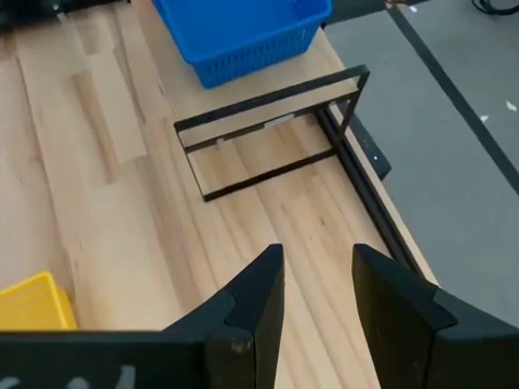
Q: Measure how far the yellow basket near [28, 307] sits above or below the gripper's centerline in the wrist view. Answer in a sentence.
A: From the hand camera's perspective, the yellow basket near [28, 307] is offset from the gripper centerline by 206 mm down.
Q: How far do I need to slide sideways to line up with the yellow basket near [28, 307]? Answer in a sentence.
A: Laterally, the yellow basket near [28, 307] lies away from the gripper tips by 311 mm left.
Q: With depth held fixed, what translation aligns the gripper with the blue basket near [235, 26]? Answer in a sentence.
A: Lining up the fingers on the blue basket near [235, 26] means moving them 70 mm left and 96 mm up.
Q: How far ahead of the fingertips, in the direction they point, is the yellow basket near [28, 307]? Answer in a sentence.
A: The remaining forward travel before the fingers are even with the yellow basket near [28, 307] is 235 mm.
Q: What is the projected distance from the fingertips to the blue basket near [235, 26] along the approach direction? Answer in a sentence.
A: For the fingertips to be even with the blue basket near [235, 26], the arm must advance 333 mm.
